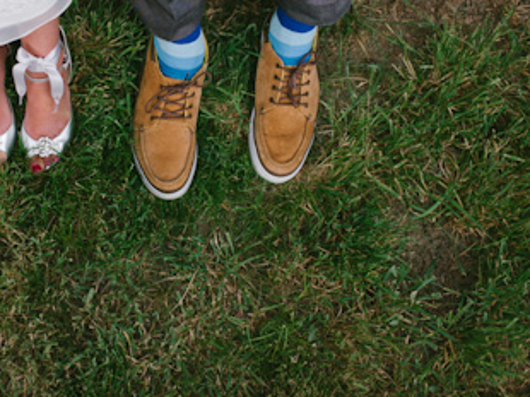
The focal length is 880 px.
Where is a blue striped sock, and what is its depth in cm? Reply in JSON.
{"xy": [291, 38], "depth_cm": 142.1}
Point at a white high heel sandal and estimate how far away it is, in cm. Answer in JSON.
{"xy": [55, 89], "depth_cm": 138.2}
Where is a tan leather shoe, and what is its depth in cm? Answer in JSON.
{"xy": [166, 129], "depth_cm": 143.6}
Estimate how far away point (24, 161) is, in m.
1.467
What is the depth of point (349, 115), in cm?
152.1
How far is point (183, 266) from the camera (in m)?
1.432
